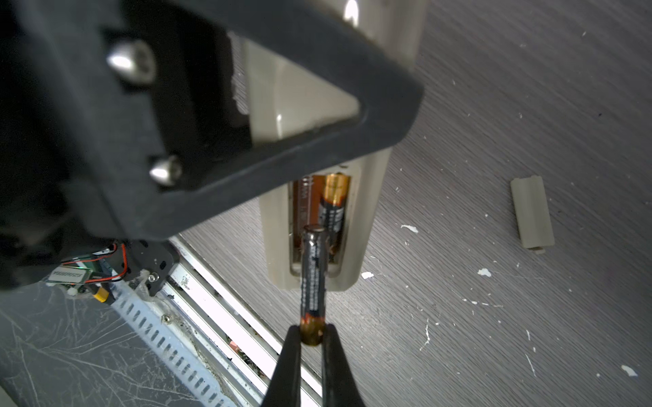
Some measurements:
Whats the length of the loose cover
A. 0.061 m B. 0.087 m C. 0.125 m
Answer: A
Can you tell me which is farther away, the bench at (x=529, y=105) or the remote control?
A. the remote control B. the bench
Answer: B
